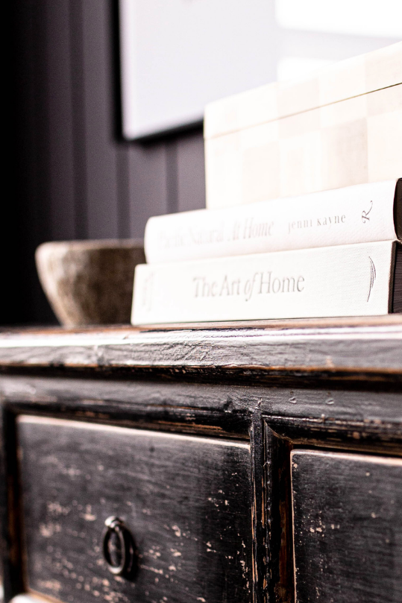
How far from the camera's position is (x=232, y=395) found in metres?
0.62

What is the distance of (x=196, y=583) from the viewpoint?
681mm

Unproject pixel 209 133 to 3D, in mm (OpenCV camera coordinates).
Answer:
(7, -120, 823)

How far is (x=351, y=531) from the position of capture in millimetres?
535

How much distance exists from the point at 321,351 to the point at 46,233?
1.46m

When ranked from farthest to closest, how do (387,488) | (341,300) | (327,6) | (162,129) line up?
(162,129) > (327,6) > (341,300) > (387,488)

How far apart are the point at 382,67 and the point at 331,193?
83mm

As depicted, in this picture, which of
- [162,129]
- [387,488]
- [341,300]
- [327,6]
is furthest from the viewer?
[162,129]

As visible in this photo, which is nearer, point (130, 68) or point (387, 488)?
point (387, 488)

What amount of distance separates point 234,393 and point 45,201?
136cm

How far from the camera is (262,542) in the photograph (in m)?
0.60

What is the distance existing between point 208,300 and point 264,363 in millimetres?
190

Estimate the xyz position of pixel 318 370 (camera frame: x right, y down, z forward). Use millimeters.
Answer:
(56, 33, 527)

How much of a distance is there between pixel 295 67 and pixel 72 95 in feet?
2.07

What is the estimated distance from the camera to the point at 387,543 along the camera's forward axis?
1.67ft

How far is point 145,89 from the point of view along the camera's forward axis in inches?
62.9

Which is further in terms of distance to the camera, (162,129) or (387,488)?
(162,129)

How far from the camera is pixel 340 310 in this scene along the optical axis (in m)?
0.62

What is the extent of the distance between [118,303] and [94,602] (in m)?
0.33

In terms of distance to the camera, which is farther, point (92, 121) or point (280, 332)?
point (92, 121)

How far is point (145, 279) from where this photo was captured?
830 millimetres

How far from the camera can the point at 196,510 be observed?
0.68 metres

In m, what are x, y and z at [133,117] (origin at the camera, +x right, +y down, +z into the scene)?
(-0.09, -0.26, 1.62)
